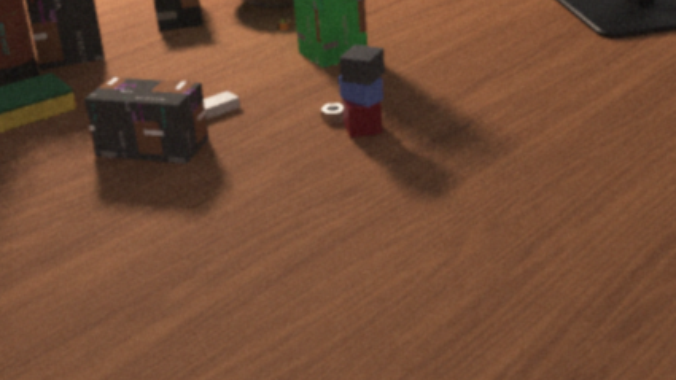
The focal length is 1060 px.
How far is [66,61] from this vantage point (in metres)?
1.500

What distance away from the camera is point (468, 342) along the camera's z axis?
2.928ft

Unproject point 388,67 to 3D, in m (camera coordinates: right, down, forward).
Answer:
(0.068, -0.164, 1.419)

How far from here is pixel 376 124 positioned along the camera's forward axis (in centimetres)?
123.7

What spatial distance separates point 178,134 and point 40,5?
0.392 m

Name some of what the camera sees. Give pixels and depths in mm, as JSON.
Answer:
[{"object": "block", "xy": [361, 93], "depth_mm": 1217}]

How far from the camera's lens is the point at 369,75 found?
1201 mm

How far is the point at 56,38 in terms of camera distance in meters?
1.482

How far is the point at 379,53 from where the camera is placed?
1.215 meters

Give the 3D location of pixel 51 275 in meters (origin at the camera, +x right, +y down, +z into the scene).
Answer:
(-0.271, 0.081, 1.032)

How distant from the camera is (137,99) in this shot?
47.24 inches

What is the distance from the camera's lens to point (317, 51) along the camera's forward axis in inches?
56.33
